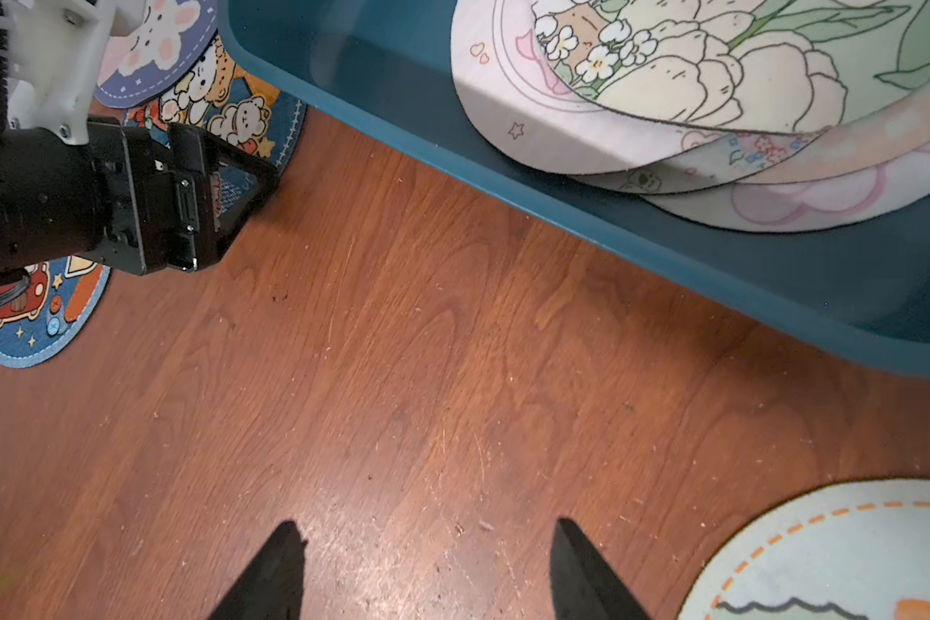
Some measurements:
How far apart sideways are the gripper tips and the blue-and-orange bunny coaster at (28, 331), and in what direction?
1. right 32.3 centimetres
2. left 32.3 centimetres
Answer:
2
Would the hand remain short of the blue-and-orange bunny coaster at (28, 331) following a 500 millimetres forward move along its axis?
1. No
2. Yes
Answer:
1
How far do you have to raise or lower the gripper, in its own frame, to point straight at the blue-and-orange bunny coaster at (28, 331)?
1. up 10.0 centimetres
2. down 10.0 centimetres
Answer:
2
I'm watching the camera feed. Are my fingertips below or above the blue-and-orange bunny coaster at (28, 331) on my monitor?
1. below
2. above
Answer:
1
